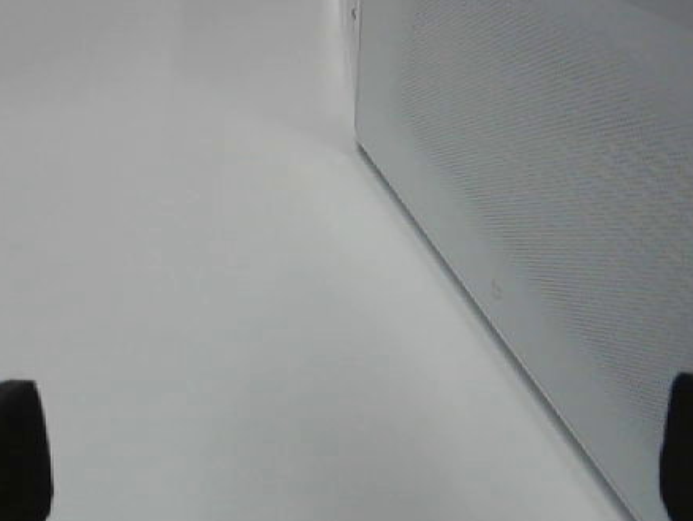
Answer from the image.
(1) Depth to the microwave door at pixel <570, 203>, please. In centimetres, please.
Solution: 33.0 cm
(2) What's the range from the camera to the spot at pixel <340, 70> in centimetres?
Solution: 59.9 cm
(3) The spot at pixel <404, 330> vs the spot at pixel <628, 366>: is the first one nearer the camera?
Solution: Nope
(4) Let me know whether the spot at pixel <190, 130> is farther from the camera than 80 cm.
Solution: Nope
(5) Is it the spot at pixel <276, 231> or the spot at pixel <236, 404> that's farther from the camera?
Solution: The spot at pixel <276, 231>
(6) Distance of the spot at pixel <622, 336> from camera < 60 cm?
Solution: Yep
